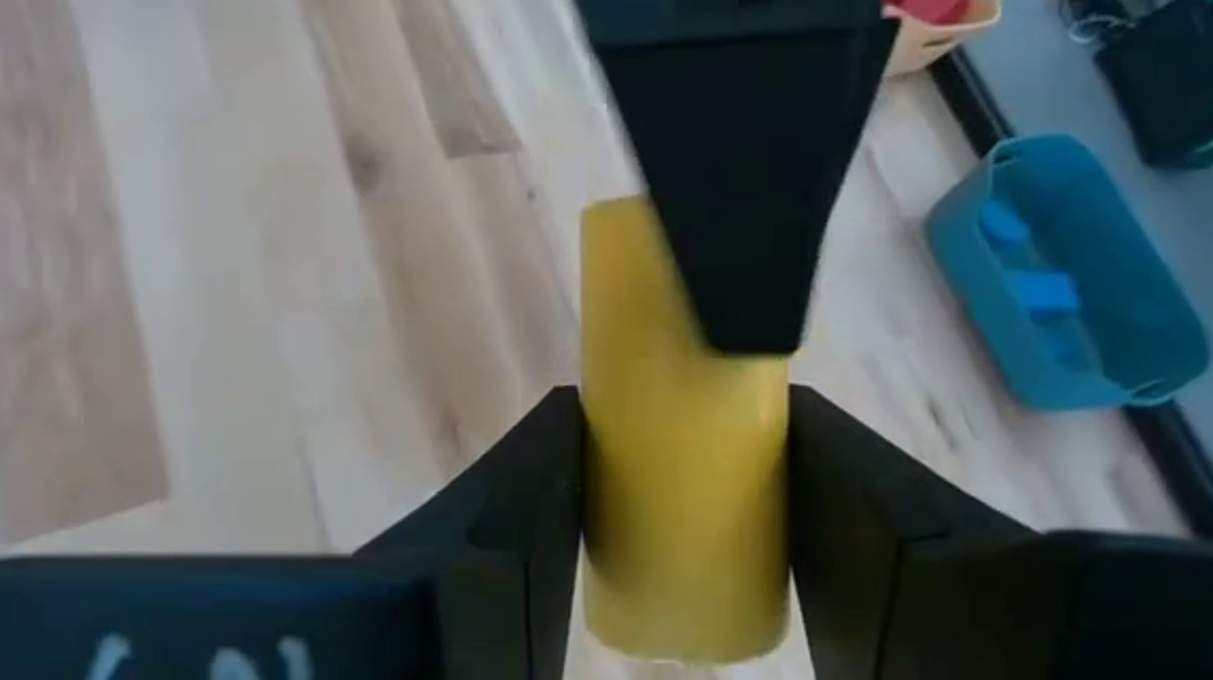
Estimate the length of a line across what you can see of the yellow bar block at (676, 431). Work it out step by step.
True size ≈ 2.6 cm
Edge pixels: (590, 431), (785, 431)
Size in the image = 785 − 590 = 195 px
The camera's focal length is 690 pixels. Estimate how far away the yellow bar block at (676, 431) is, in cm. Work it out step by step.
Depth = focal length × true size / size in the image = 690 × 2.6 / 195 = 9.2 cm
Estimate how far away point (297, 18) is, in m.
0.320
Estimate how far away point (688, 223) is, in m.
0.079
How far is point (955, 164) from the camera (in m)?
0.456
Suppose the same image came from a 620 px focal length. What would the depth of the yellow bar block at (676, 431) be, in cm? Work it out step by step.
Depth = focal length × true size / size in the image = 620 × 2.6 / 195 = 8.3 cm
